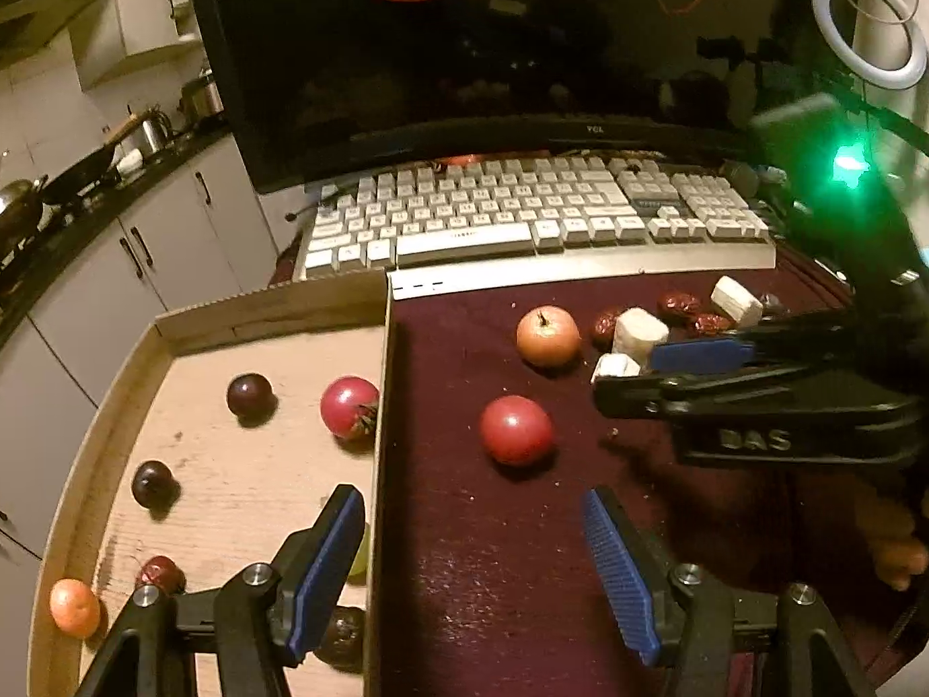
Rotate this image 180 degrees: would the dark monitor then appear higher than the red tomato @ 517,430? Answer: no
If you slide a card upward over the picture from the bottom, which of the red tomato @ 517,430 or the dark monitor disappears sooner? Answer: the red tomato
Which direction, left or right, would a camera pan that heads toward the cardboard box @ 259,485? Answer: left
